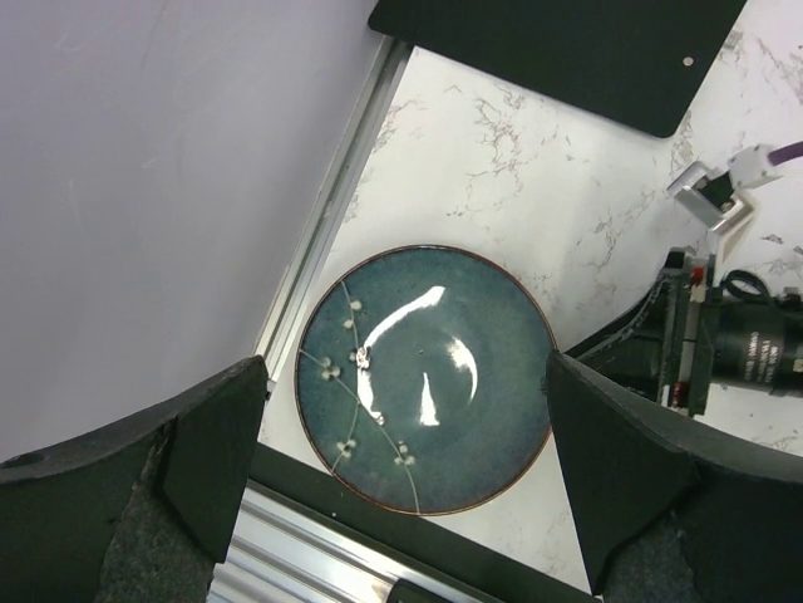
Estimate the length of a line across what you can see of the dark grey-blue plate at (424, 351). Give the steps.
Actual size ≈ 21.0 cm
Edges: (416, 512), (431, 247)
Size in the image = √((431 - 416)² + (512 - 247)²) = 265 px
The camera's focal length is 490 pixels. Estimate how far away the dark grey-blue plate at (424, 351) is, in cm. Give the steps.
Depth = focal length × actual size / size in the image = 490 × 21.0 / 265 = 38.8 cm
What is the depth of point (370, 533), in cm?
41.0
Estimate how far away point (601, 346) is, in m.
0.321
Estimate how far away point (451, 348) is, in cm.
40.8
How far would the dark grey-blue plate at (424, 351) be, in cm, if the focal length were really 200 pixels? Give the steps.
Depth = focal length × actual size / size in the image = 200 × 21.0 / 265 = 15.8 cm
